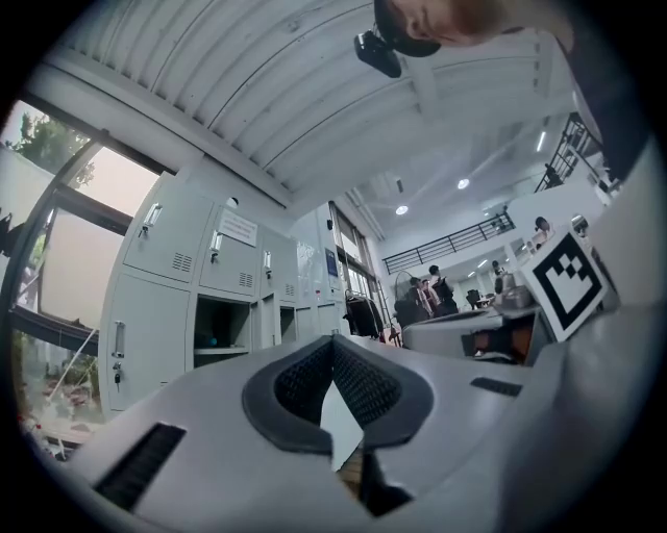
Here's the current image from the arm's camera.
- Order point (222, 172) and point (380, 204) by distance to the camera: which is closest?
A: point (222, 172) B: point (380, 204)
- A
- Point (379, 369) and point (287, 180): which of them is farther from the lens?
A: point (287, 180) B: point (379, 369)
- A
- Which one is farther, camera-wise: point (373, 220) or point (412, 194)?
A: point (373, 220) B: point (412, 194)
- A
- Need depth of point (291, 330) from the camera.
A: 4.17 metres B: 0.43 metres C: 1.95 metres D: 0.91 metres
- D
- I'd like to know the distance between point (373, 220) and point (379, 369).
A: 11.25 metres B: 6.32 metres
- B
